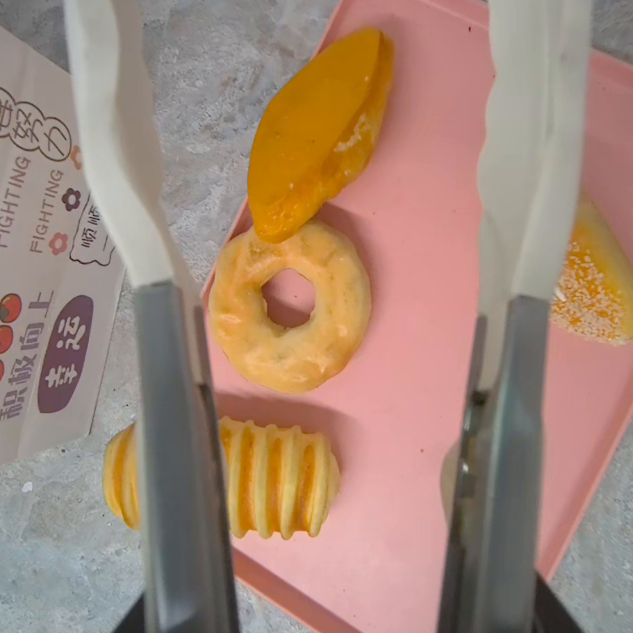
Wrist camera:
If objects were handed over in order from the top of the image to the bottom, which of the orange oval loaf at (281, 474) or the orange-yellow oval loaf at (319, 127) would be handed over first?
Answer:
the orange-yellow oval loaf
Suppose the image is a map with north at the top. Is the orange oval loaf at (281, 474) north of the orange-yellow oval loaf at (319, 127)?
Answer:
no
